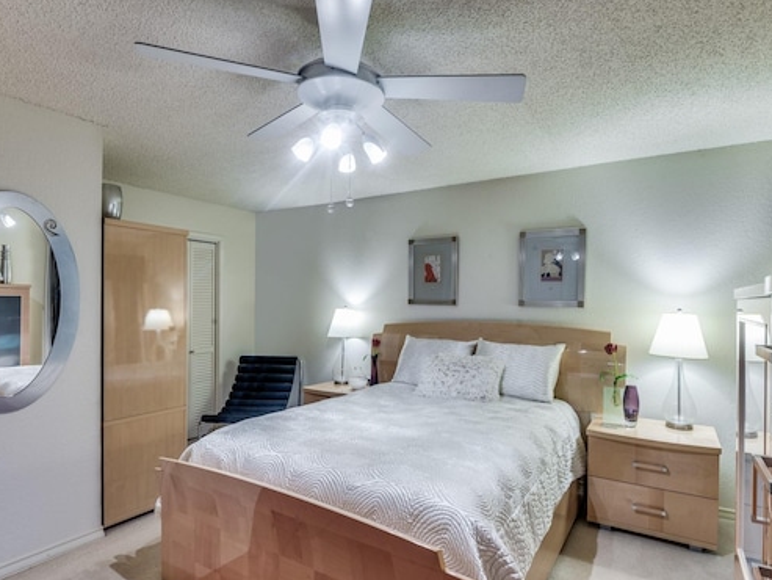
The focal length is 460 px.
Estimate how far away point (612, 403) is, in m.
3.11
